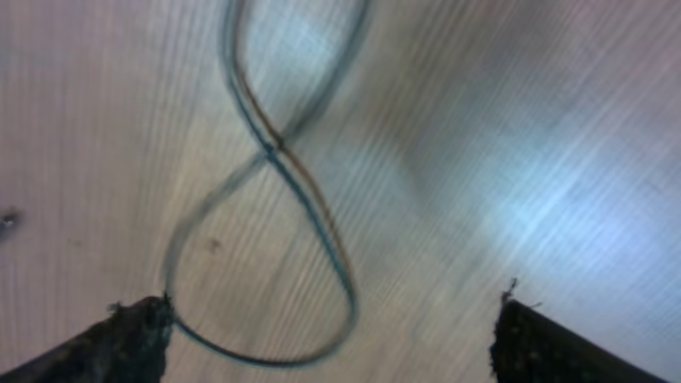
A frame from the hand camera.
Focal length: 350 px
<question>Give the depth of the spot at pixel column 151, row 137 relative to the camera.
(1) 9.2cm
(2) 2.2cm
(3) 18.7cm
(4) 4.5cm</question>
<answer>(3)</answer>
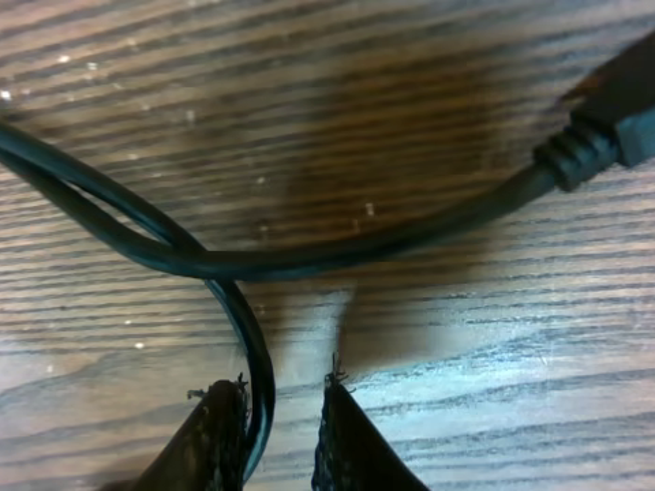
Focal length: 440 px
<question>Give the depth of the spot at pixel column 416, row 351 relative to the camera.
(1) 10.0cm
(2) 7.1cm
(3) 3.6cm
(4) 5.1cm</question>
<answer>(1)</answer>
